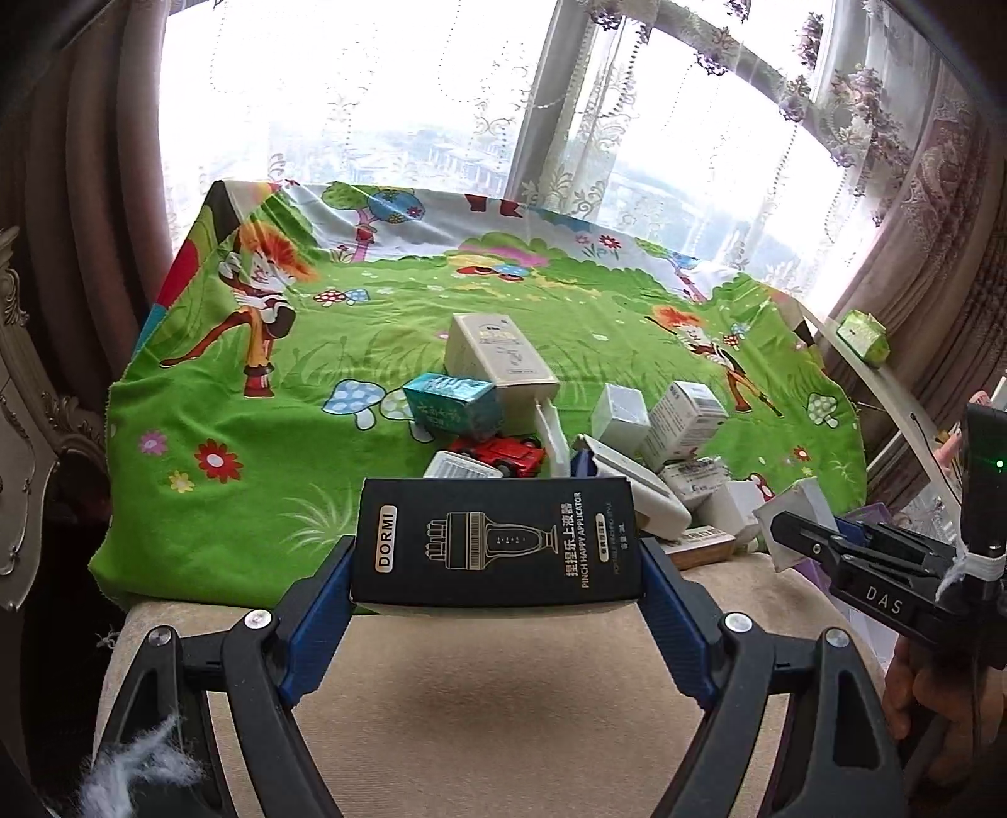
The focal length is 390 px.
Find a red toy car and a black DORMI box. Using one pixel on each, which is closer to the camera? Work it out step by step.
Red toy car: at (519, 458), depth ~ 22.5 cm
Black DORMI box: at (435, 543), depth ~ 10.1 cm
Comparison: 10.1 < 22.5
Closer: black DORMI box
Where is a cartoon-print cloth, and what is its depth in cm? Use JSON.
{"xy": [257, 404], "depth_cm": 25.4}
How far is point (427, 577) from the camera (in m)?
0.096
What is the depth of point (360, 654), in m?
0.135
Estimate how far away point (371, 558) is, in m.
0.099
